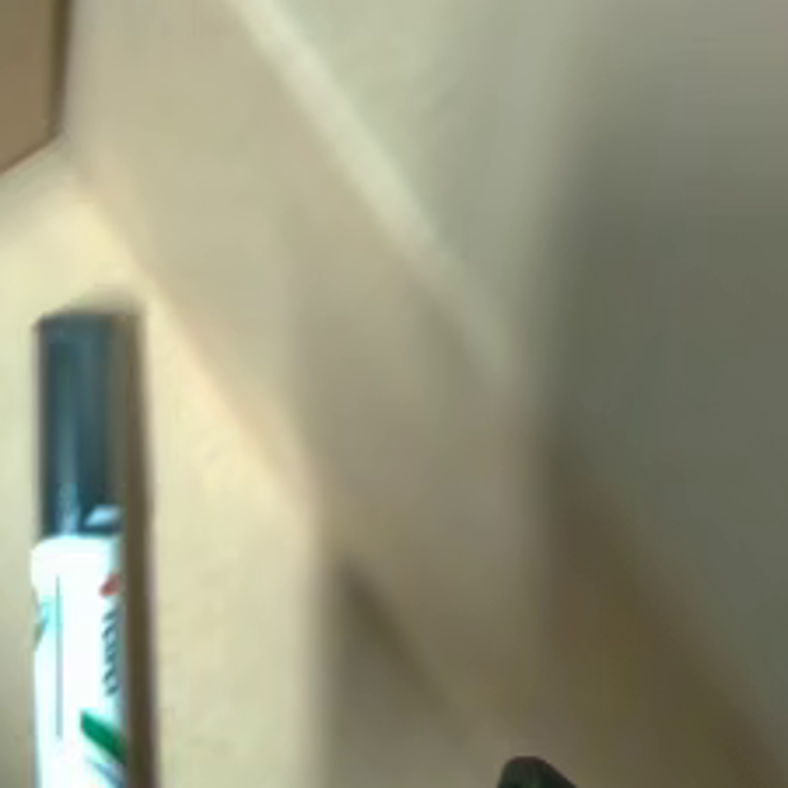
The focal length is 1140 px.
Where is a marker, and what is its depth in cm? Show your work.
Pixel: (85, 348)
Edge pixels: (37, 692), (128, 691)
Size in the image = √((128 - 37)² + (692 - 691)²) = 91 px
Physical size ≈ 1.5 cm
Depth = focal length × physical size / size in the image = 1140 × 1.5 / 91 = 18.8 cm
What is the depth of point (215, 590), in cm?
20.6
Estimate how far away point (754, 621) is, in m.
0.119
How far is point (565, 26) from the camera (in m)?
0.130
